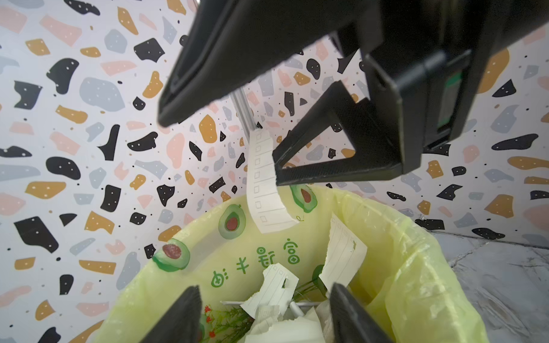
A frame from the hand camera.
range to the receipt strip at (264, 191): 4.8 in
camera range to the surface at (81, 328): 12.3 in
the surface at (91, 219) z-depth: 13.0 in
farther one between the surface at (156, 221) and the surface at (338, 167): the surface at (156, 221)
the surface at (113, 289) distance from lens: 13.9 in
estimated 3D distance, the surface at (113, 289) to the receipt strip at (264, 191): 16.3 in
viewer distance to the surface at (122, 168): 14.6 in
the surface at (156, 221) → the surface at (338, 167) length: 17.0 in
